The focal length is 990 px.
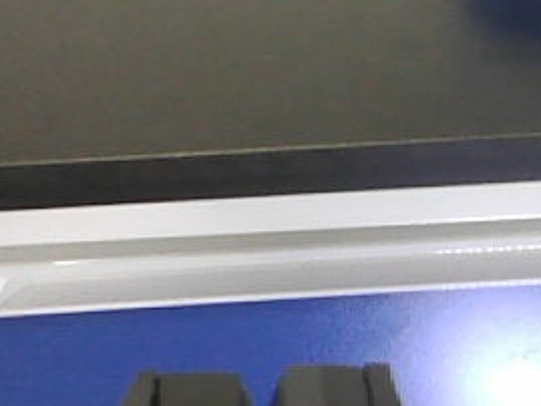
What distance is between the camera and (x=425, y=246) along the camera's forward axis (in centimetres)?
46.5

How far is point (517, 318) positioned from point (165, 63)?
0.214m

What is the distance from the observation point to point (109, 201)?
406mm

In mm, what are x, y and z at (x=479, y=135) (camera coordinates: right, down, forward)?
(84, -27, 396)

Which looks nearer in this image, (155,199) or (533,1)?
(155,199)

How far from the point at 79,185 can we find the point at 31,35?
0.384 ft

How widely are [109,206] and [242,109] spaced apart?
0.069 meters

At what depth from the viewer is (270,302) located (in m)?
0.484

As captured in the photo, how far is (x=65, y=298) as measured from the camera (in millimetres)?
476

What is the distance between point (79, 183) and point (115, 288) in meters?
0.088

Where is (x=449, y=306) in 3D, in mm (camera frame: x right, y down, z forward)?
(88, 51, 489)

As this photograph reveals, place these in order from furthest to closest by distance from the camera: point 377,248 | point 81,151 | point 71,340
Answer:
point 71,340 > point 377,248 > point 81,151

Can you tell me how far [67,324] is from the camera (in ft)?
1.600

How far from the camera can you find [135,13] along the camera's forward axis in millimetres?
497

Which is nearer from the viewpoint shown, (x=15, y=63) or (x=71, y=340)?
(x=15, y=63)

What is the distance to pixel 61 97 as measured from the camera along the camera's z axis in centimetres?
43.4

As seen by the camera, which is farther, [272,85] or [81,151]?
[272,85]

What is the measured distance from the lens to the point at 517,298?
488 mm

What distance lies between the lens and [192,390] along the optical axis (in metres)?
0.113

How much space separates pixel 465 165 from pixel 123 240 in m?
0.158

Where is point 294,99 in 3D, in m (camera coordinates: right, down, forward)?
(0.011, -0.045, 0.424)

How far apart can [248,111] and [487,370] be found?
0.659ft

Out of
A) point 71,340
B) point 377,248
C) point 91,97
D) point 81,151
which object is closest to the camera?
point 81,151
